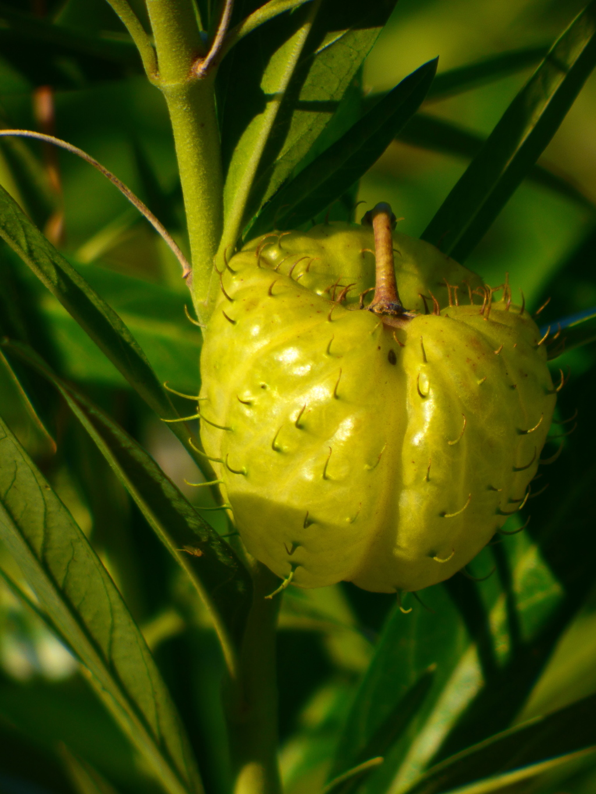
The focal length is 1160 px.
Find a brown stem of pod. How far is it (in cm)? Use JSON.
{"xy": [384, 265], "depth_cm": 19.3}
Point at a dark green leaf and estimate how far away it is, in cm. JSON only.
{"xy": [345, 157], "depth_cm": 20.8}
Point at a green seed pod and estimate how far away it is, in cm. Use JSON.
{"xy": [368, 408], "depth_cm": 18.3}
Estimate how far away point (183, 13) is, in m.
0.187
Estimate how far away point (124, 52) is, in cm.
25.9
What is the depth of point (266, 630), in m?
0.211
